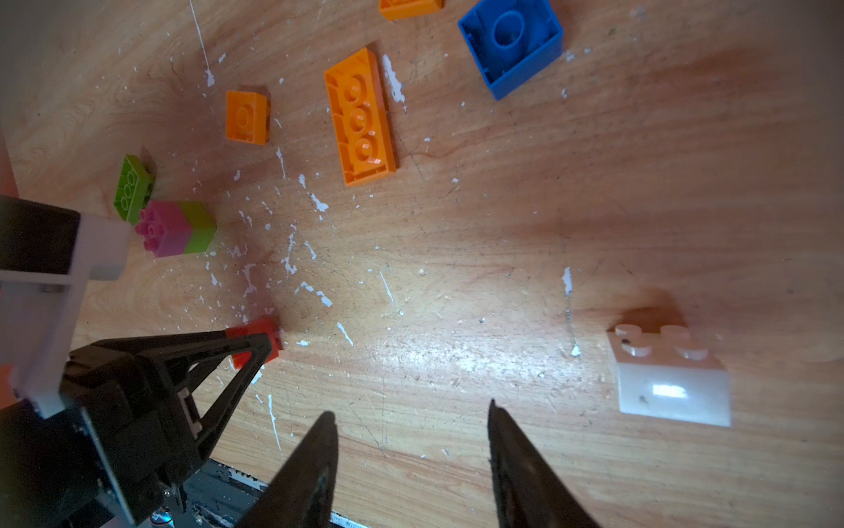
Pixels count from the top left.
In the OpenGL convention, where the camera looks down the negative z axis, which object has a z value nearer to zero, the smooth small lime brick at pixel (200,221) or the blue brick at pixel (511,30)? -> the blue brick
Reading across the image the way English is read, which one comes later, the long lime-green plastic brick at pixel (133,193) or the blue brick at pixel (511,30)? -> the blue brick
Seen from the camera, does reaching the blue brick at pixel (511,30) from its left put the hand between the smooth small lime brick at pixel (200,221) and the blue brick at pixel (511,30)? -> yes
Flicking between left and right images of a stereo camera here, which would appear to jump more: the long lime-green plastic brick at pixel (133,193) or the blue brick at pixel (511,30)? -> the blue brick
